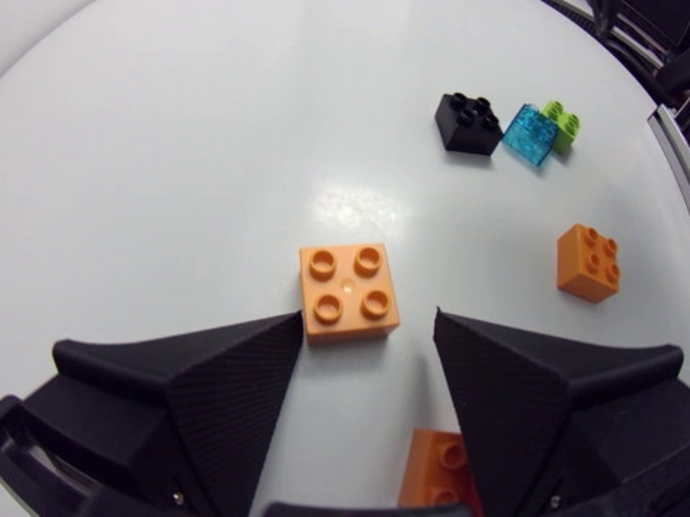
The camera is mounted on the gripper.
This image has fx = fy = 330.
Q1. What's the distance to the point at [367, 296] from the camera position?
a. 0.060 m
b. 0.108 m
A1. b

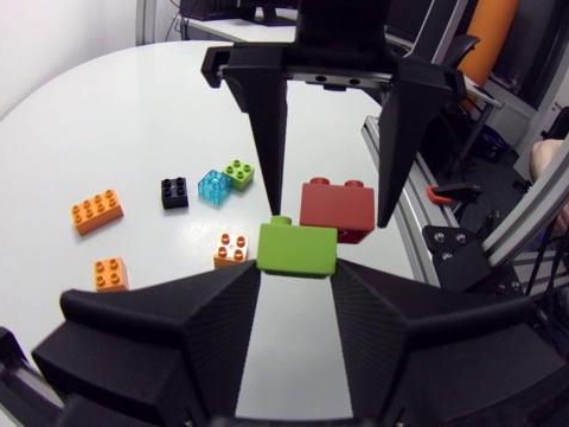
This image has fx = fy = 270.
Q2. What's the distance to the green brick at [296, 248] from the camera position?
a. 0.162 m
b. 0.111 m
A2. b

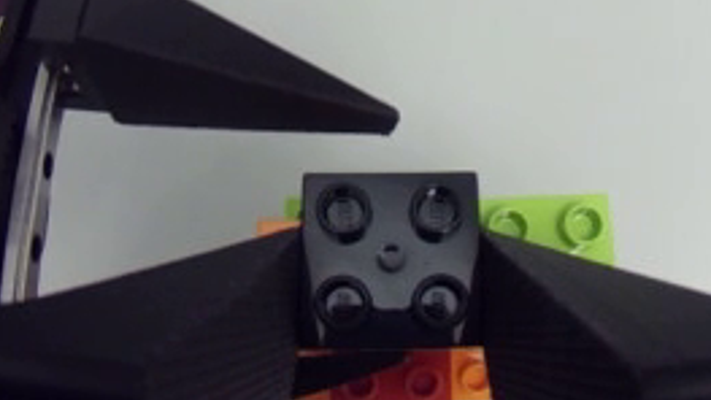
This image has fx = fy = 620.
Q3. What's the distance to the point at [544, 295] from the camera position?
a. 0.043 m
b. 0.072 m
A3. b

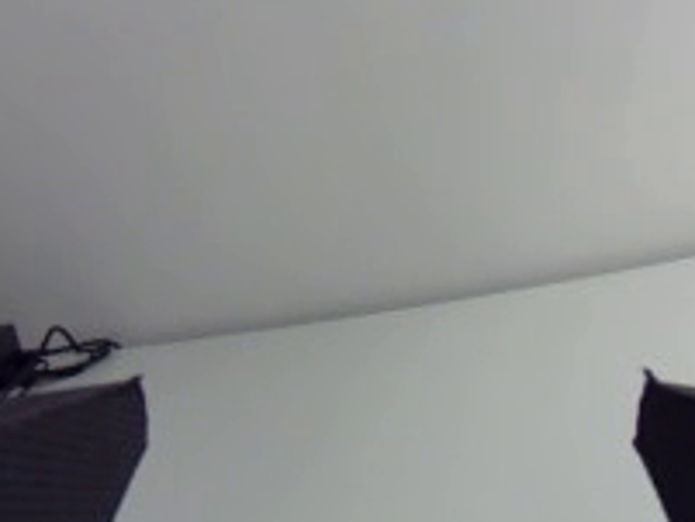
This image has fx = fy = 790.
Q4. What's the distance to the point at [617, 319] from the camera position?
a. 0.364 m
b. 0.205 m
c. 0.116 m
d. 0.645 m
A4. d

